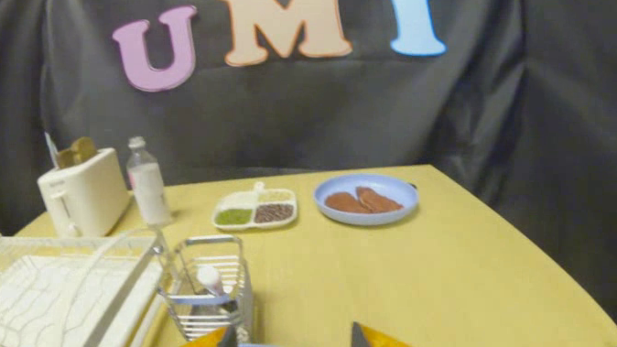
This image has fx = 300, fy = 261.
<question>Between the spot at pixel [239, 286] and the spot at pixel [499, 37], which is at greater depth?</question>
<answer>The spot at pixel [499, 37], by depth.</answer>
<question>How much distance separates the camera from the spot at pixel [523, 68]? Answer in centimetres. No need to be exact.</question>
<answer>Somewhere near 71 cm.</answer>
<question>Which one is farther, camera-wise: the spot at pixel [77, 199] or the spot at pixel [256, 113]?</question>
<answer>I think the spot at pixel [256, 113].</answer>
